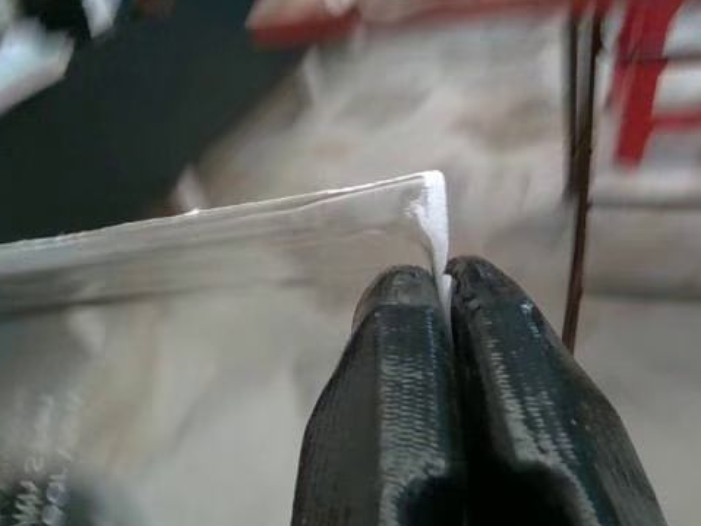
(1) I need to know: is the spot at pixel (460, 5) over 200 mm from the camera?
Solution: yes
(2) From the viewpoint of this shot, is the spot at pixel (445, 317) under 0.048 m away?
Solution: no
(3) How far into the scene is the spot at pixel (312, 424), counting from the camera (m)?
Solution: 0.065 m
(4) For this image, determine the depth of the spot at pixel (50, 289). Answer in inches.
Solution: 5.3 in
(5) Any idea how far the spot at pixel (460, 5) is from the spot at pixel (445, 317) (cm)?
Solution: 36.8 cm
